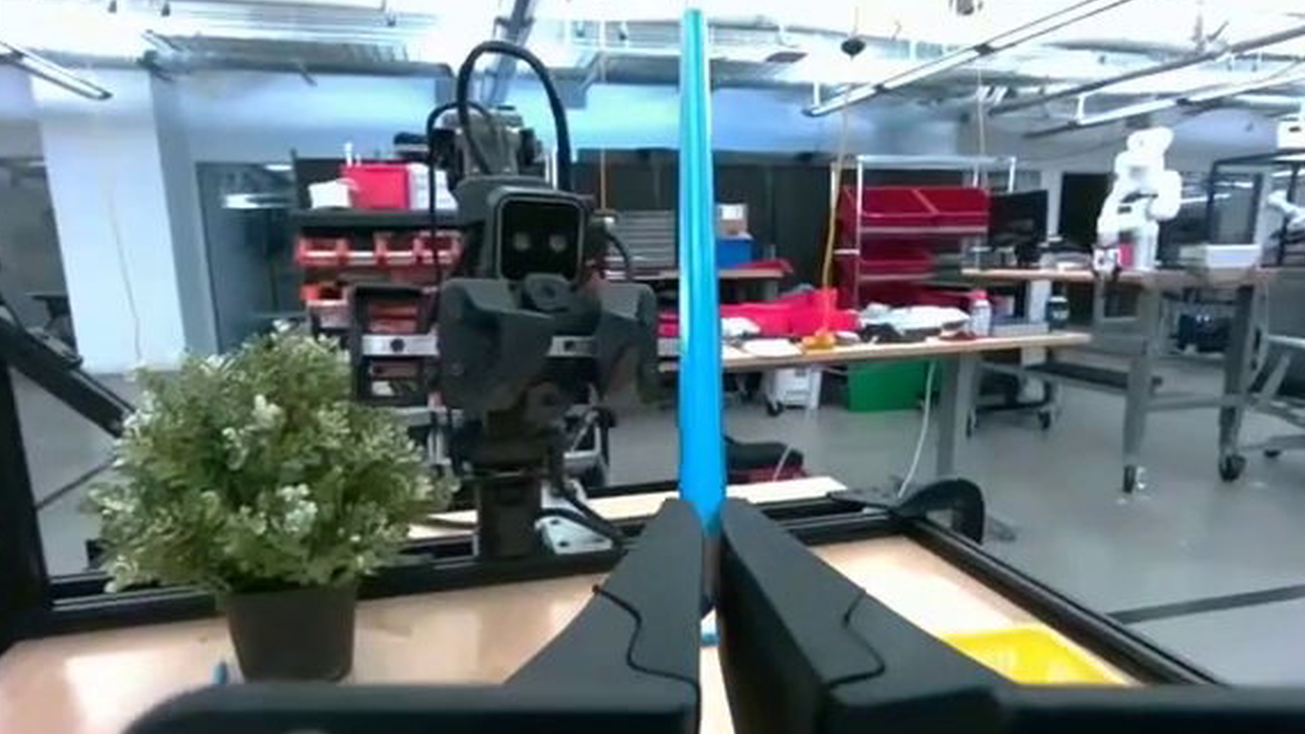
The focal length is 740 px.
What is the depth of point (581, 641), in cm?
6.4
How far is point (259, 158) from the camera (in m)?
4.740
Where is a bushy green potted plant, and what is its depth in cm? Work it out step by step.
Position in the image: (259, 501)
Endpoints: (129, 418), (386, 566)
Apparent size = √((386 - 129)² + (566 - 418)²) = 297 px
Real size ≈ 16.0 cm
Distance = focal length × real size / apparent size = 740 × 16.0 / 297 = 39.9 cm
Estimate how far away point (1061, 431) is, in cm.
434.9
